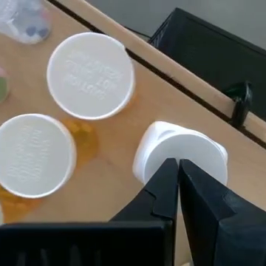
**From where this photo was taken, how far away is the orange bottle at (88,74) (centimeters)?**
~12.4 cm

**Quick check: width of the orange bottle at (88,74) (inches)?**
~1.8 in

